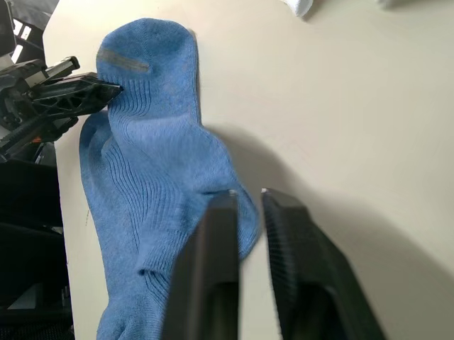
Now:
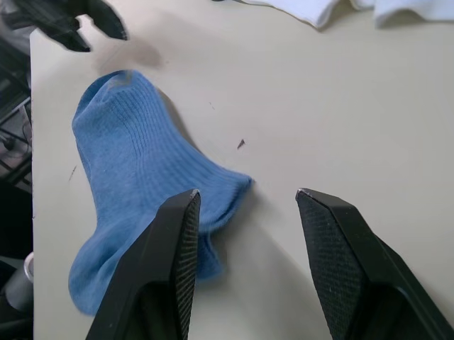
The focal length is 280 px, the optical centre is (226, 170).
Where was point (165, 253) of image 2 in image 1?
on the gripper
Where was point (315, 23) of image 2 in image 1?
[295, 11]
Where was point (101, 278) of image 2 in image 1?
out of view
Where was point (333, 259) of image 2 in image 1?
on the gripper
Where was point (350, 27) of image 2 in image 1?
[346, 14]
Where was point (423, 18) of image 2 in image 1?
out of view
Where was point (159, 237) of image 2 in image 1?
on the gripper
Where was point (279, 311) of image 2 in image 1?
out of view
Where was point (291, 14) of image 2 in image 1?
out of view
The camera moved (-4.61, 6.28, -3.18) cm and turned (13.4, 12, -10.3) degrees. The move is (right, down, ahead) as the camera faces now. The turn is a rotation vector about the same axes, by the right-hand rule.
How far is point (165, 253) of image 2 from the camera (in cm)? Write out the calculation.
Same point in image 1: it moves with the camera, so can't triangulate
Depth ≈ 6.3 cm
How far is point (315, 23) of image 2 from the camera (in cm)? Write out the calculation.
Same point in image 1: (295, 11)
Lens distortion: small
Without the rotation = (295, 11) rotated by (-13.4, -12, 10.3) degrees = (250, 100)
Disparity in y = 100 − 23 = 77 px
Pixels from centre = 100 − 170 = -70 px
Depth = (focal length × move down − pixels from centre × move ahead) / disparity = (280 × 6.28 − (-70) × (-3.18)) / 77 = (1758.4 − 222.6) / 77 = 1535.8 / 77 = 19.9 cm
